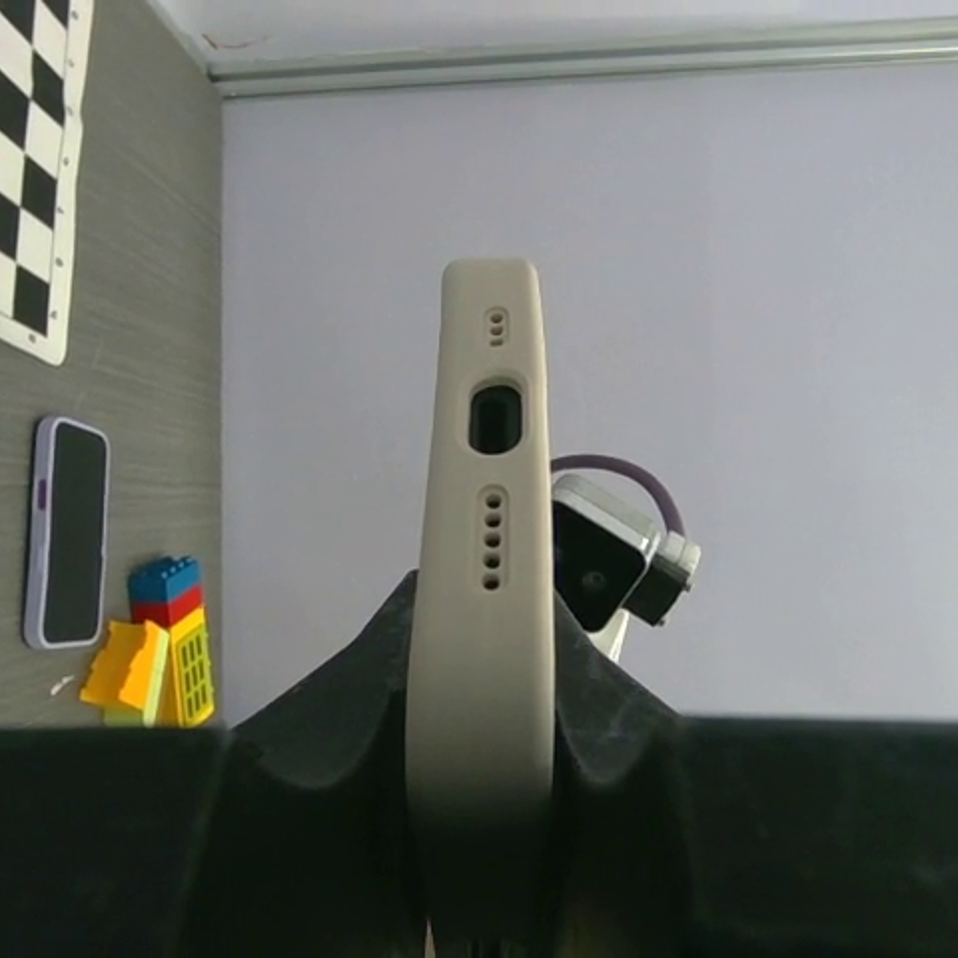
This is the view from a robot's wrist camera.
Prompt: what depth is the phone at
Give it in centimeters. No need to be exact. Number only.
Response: 58

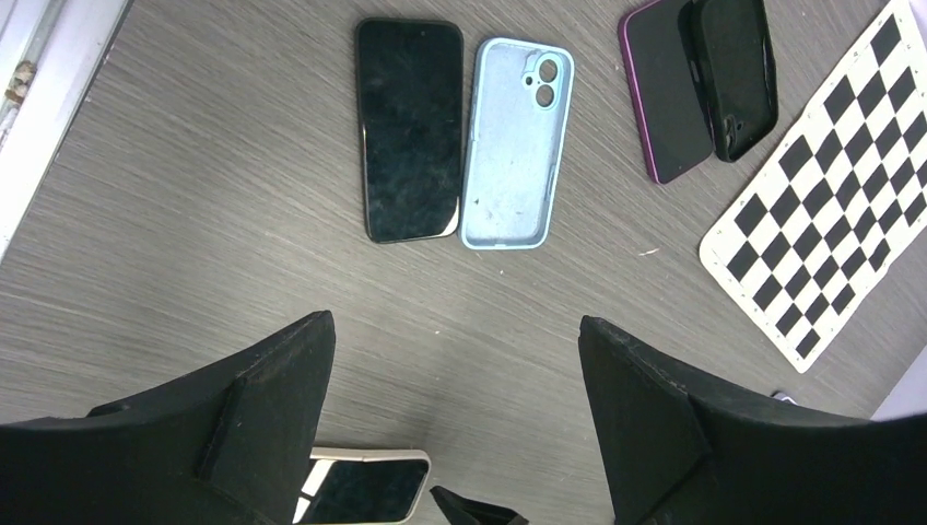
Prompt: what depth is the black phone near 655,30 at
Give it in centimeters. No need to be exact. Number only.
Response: 37

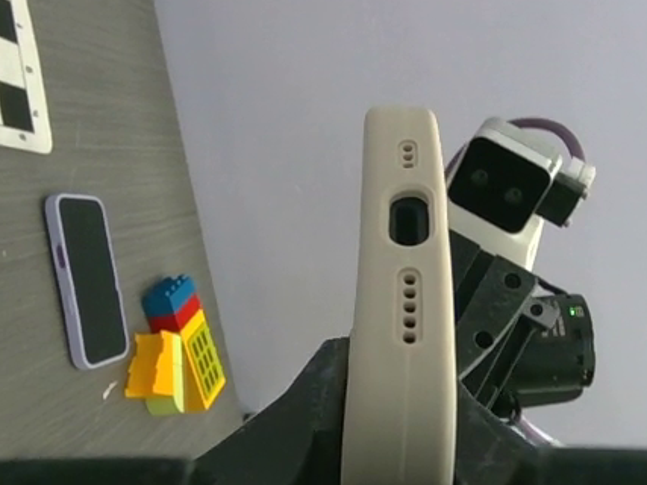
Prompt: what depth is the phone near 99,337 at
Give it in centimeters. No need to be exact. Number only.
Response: 58

